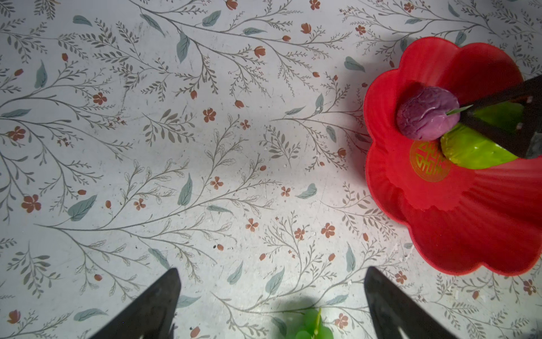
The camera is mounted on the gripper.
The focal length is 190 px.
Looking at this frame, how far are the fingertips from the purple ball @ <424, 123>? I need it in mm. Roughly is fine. 236
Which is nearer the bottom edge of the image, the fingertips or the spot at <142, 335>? the spot at <142, 335>
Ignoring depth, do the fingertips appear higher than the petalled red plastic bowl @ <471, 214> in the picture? no
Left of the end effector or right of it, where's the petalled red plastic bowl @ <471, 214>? right
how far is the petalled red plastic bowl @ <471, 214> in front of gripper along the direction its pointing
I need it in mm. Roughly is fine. 128
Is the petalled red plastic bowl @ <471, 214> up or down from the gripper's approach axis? down
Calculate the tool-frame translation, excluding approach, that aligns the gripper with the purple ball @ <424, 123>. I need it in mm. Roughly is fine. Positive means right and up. (177, 35)
